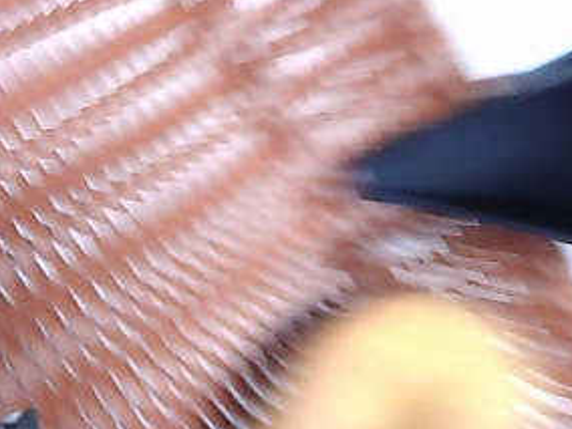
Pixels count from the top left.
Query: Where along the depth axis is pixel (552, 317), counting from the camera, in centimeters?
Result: It's roughly 27.0 centimeters from the lens.
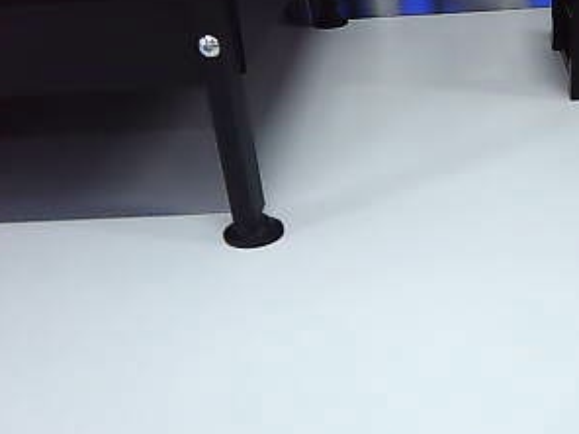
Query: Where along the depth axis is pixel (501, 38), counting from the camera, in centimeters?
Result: It's roughly 67.9 centimeters from the lens.
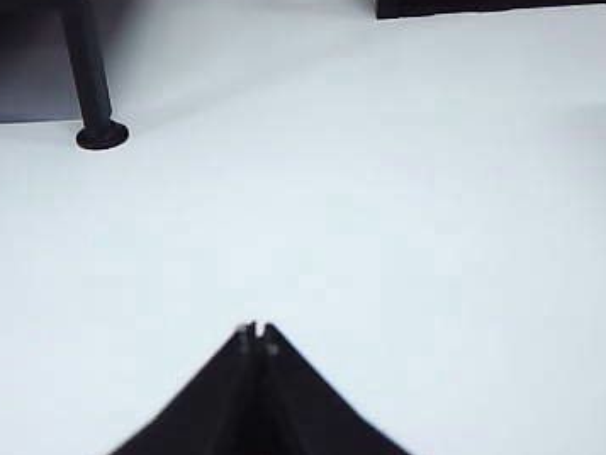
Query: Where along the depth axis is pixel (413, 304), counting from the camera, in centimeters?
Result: It's roughly 30.1 centimeters from the lens.
